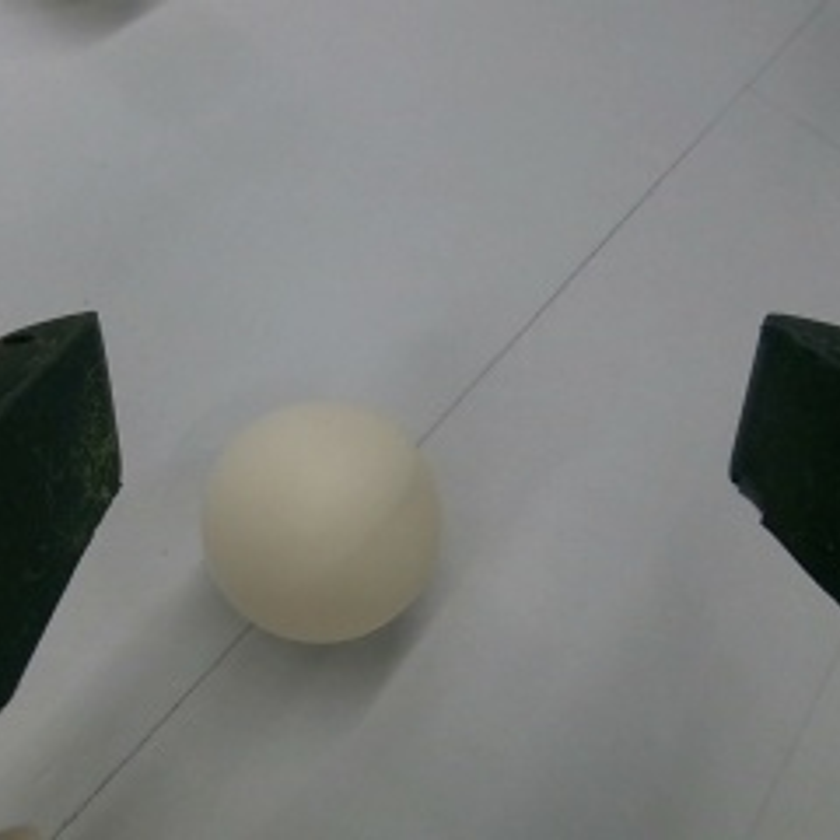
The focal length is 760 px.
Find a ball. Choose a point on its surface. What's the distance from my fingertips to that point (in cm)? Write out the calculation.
Where the fingertips would meet: pixel (411, 386), depth ≈ 10.8 cm
Ball: pixel (323, 519), depth ≈ 11.1 cm
Ahead = object depth - fingertip depth = 11.1 - 10.8 = 0.3 cm
Right of the fingertips ≈ -1.3 cm
Down from the fingertips ≈ 1.9 cm
Distance = √(ahead² + right² + down²) = √(0.3² + (-1.3)² + 1.9²) = 2.3 cm
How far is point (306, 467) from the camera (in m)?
0.113
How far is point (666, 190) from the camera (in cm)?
20.3
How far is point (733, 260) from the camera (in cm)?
19.6
